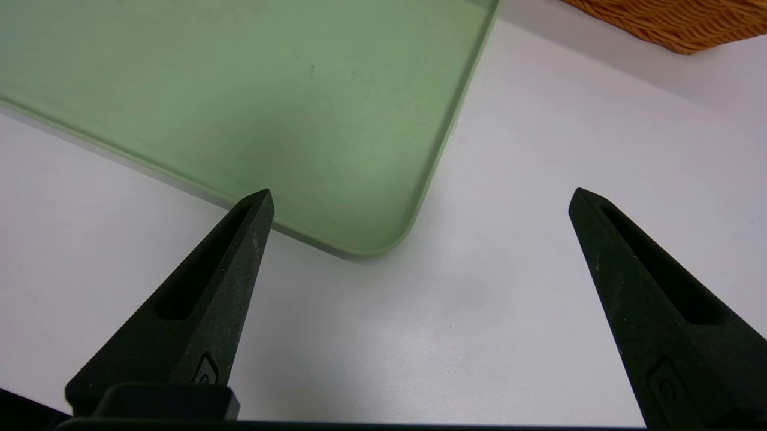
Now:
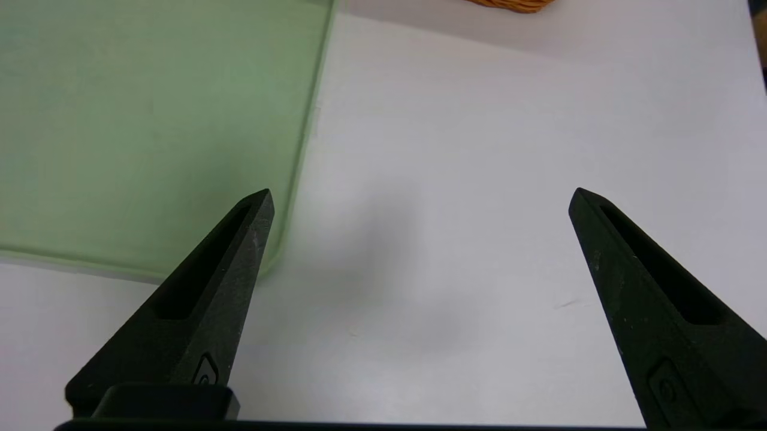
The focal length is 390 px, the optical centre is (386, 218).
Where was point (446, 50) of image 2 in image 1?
[595, 76]
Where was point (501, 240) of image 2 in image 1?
hidden
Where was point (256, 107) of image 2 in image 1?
[406, 93]
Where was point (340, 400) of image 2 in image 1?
[430, 386]
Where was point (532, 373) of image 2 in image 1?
[615, 413]
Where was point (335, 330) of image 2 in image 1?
[438, 320]
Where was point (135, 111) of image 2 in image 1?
[299, 73]
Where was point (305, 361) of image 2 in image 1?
[406, 341]
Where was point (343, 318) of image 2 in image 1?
[448, 311]
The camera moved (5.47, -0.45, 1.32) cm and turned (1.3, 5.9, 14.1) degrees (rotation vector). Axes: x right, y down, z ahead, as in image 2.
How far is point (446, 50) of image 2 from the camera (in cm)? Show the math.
Same point in image 1: (595, 76)
Lens distortion: small
With the camera's turn undone = (595, 76) rotated by (-1.3, -5.9, -14.1) degrees = (508, 52)
Disparity in x = 508 − 446 = 62 px
Pixels from centre = 508 − 386 = 122 px
Depth = (focal length × move right − pixels from centre × move ahead) / disparity = (390 × 5.47 − 122 × 1.32) / 62 = (2133.3 − 161.04) / 62 = 1972.26 / 62 = 31.8 cm
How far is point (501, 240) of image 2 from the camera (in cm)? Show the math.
Same point in image 1: hidden, so can't triangulate
Depth ≈ 27.2 cm
